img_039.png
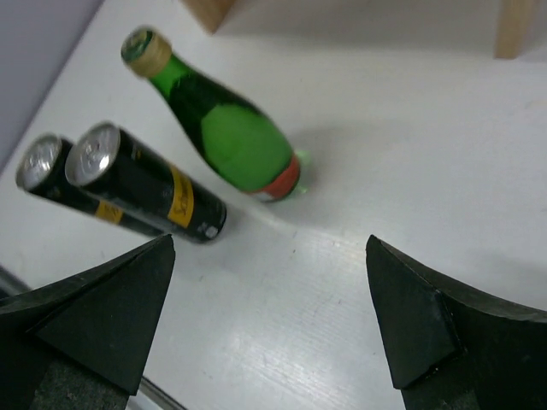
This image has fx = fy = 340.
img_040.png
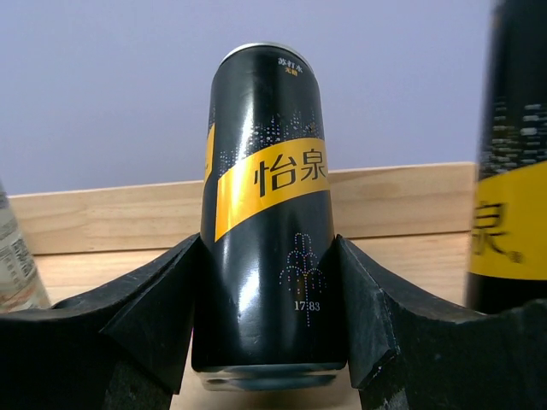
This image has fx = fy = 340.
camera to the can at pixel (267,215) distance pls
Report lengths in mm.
about 120 millimetres
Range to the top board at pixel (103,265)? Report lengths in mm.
about 258 millimetres
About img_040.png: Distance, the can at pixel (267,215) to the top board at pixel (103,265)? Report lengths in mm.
about 196 millimetres
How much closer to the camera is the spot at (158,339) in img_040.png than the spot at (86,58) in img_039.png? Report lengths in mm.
552 millimetres
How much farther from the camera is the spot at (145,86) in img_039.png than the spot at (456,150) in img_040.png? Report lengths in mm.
138 millimetres
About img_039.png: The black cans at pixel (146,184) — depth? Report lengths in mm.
about 259 millimetres
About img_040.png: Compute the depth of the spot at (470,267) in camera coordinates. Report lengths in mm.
about 95 millimetres
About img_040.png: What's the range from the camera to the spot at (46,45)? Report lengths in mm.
about 362 millimetres
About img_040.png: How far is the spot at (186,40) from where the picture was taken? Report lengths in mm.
about 362 millimetres
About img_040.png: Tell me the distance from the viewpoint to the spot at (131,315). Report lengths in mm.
about 80 millimetres
